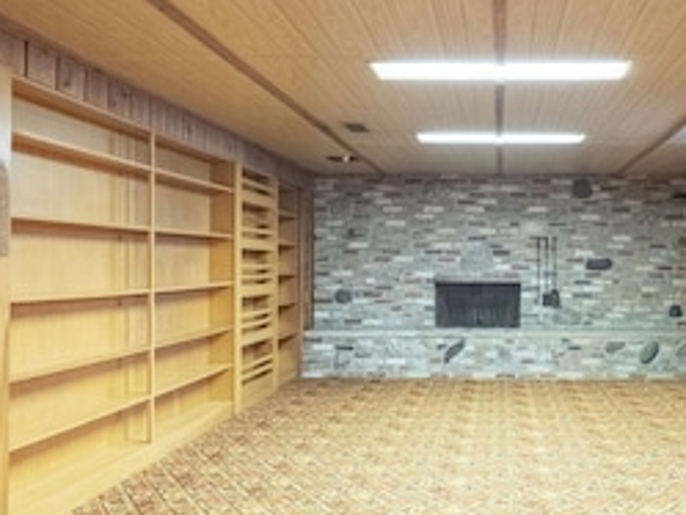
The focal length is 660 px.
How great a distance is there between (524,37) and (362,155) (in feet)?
10.7

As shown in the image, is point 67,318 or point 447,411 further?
point 447,411

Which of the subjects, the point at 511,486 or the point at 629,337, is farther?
the point at 629,337

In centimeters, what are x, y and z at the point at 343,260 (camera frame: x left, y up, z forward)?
(-11, -2, 731)

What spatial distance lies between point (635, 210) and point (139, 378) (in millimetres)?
4946

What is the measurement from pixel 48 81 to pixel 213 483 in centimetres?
211

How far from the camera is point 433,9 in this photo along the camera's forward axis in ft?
7.77

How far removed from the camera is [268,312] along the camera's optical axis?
622cm

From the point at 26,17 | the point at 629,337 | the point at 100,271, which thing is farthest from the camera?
the point at 629,337

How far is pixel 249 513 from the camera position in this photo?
326 centimetres

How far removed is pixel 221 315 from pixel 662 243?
442 centimetres

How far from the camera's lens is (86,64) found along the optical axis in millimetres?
3476

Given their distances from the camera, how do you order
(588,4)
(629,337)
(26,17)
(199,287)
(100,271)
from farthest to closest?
1. (629,337)
2. (199,287)
3. (100,271)
4. (26,17)
5. (588,4)

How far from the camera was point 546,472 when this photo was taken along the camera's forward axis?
355 centimetres

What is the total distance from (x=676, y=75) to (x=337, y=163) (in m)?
3.79

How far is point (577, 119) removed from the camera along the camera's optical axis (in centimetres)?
402

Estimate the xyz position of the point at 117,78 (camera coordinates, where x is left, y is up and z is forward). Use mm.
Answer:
(1057, 907, 3693)

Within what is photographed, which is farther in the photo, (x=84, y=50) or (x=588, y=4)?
(x=84, y=50)

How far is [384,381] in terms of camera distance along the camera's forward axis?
6.56 metres

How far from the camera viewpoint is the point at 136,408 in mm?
4417

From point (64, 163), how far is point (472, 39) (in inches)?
91.0

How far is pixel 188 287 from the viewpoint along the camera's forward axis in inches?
189

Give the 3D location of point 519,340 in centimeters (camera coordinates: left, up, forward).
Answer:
(-184, -83, 644)
